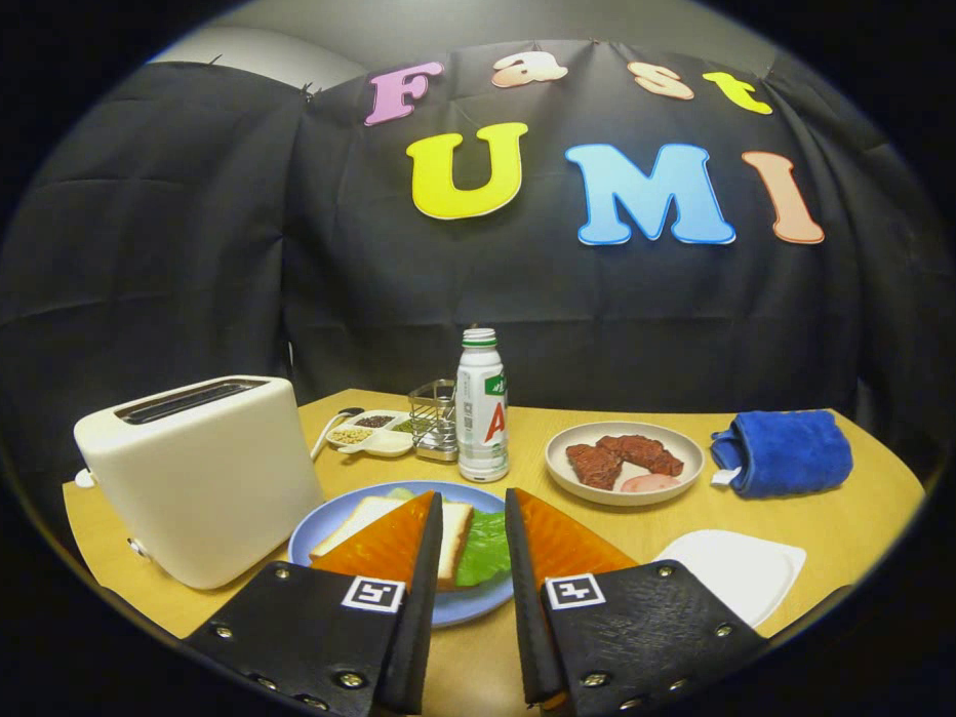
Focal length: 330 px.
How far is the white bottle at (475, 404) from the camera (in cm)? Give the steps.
Physical size ≈ 5.8 cm
Edge pixels: (455, 406), (505, 403)
Apparent size = √((505 - 455)² + (406 - 403)²) = 50 px
Depth = focal length · physical size / apparent size = 330 · 5.8 / 50 = 38.3 cm
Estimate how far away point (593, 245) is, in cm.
61.5
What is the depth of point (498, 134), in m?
0.64
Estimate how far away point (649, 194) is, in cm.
54.9
